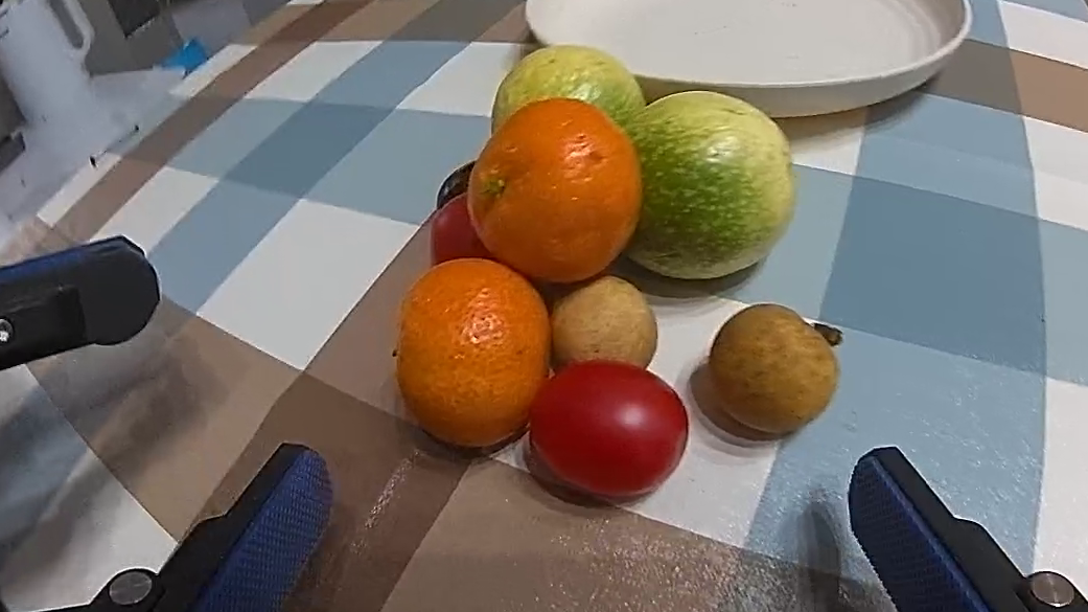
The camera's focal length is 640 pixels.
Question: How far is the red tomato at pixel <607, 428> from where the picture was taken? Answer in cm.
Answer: About 12.1 centimetres from the camera.

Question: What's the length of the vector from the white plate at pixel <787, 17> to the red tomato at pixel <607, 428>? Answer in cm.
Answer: Looks like 23.5 centimetres.

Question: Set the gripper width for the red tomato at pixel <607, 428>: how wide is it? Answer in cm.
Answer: Approximately 3.2 centimetres.

